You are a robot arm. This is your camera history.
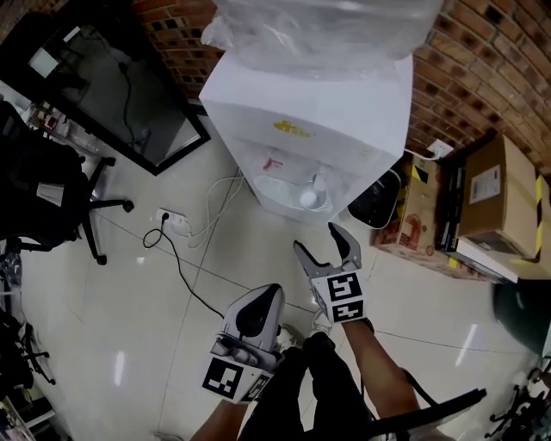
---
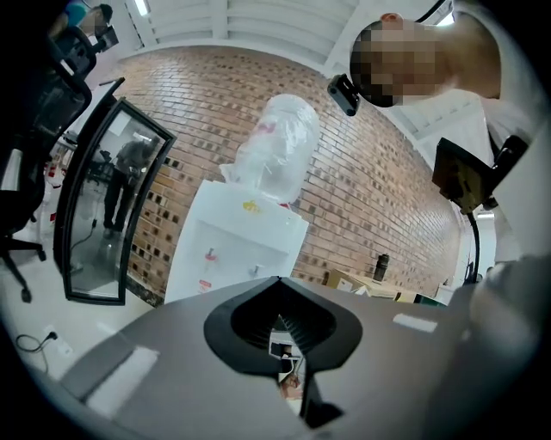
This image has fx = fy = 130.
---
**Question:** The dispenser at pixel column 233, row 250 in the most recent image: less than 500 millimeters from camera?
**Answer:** yes

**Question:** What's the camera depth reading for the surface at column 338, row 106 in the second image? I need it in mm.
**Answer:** 850 millimeters

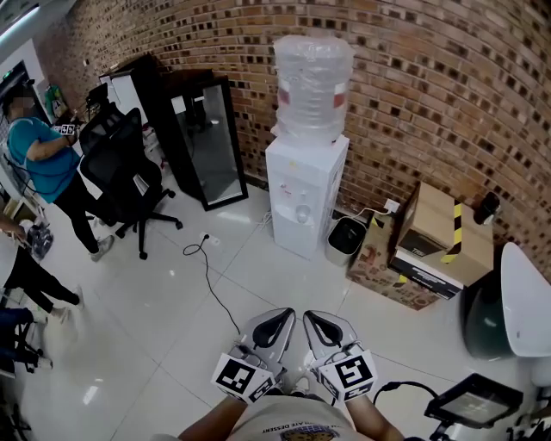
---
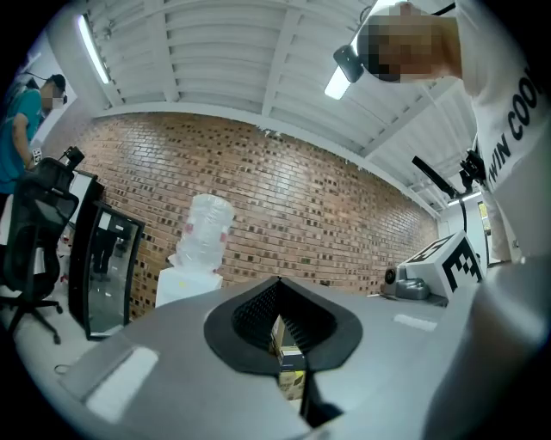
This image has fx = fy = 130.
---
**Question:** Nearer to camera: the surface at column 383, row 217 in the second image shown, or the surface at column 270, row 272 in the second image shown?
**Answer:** the surface at column 270, row 272 in the second image shown

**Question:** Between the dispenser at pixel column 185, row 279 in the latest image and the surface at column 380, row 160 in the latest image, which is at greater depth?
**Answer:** the surface at column 380, row 160 in the latest image

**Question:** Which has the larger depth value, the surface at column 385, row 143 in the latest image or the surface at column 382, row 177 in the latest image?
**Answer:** the surface at column 382, row 177 in the latest image

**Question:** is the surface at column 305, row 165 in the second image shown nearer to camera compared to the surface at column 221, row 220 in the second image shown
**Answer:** no

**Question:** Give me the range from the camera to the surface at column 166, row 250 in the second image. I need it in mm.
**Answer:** 606 millimeters

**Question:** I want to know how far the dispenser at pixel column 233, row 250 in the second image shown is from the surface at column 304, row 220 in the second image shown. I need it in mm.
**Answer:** 188 millimeters

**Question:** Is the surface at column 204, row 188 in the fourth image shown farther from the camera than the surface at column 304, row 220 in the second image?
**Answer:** yes

